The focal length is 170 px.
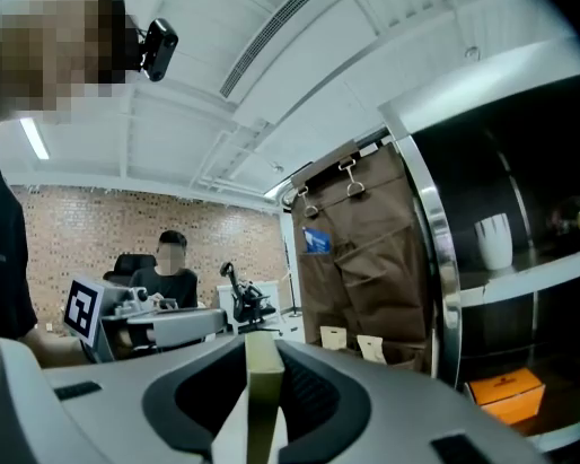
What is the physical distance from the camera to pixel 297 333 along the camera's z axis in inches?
87.01

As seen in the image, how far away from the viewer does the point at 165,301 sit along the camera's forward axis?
0.639 m

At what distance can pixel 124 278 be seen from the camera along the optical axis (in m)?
0.896

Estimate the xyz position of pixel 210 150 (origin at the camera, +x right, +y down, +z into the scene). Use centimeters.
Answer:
(-107.0, -116.5, 212.9)

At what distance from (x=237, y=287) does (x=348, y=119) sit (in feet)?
9.260

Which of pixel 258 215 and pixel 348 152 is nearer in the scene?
pixel 348 152

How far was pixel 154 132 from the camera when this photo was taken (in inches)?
66.71

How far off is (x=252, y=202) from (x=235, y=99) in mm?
2327

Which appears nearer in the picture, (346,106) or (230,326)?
(346,106)

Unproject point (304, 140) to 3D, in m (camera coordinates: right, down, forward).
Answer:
(0.248, -1.435, 2.581)

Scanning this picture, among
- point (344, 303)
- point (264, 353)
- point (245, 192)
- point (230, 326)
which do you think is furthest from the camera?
point (245, 192)

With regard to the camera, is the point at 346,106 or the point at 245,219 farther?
the point at 245,219

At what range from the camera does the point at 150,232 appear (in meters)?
2.126

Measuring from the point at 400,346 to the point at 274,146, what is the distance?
2824mm

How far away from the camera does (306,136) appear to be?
2497mm

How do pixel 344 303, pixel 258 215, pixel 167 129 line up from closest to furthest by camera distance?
pixel 344 303 → pixel 167 129 → pixel 258 215

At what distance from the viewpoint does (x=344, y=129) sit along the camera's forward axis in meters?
2.473

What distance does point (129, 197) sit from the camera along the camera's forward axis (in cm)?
200.1

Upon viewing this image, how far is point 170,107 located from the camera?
1508 millimetres

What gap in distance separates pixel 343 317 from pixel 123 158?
3082 mm

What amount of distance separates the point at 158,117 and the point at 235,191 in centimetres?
192.4

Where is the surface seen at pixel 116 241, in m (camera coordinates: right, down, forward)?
(-2.479, 0.064, 1.719)

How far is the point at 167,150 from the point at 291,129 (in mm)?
1852
